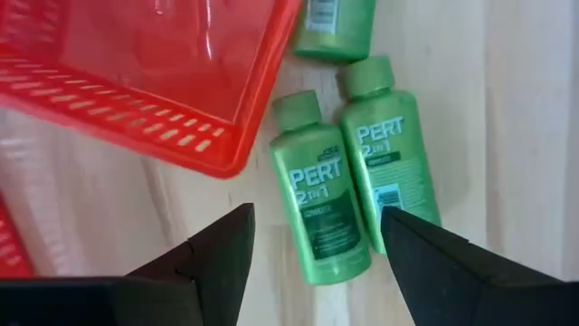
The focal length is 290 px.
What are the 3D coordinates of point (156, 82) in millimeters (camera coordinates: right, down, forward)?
(-72, -45, 157)

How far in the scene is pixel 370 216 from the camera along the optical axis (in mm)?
155

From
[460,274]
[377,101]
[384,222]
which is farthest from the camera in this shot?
[377,101]

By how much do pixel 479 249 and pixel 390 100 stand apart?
0.292 ft

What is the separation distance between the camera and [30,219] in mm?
167

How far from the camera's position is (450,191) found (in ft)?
0.591

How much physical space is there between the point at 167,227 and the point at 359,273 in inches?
4.45

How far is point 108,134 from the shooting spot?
4.16 inches

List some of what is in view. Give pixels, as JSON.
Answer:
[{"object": "tilted red mesh basket", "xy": [155, 73]}]

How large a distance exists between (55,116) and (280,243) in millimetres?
125

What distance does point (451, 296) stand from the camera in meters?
0.068

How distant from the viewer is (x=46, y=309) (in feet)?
0.117

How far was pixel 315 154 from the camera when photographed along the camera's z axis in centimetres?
14.4

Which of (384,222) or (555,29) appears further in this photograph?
(555,29)

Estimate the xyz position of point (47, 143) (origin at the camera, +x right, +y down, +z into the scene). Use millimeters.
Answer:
(-137, -12, 162)

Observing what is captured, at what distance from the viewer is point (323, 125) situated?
14.8 centimetres

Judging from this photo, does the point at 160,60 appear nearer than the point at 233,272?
No

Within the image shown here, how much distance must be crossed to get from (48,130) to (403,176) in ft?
0.638
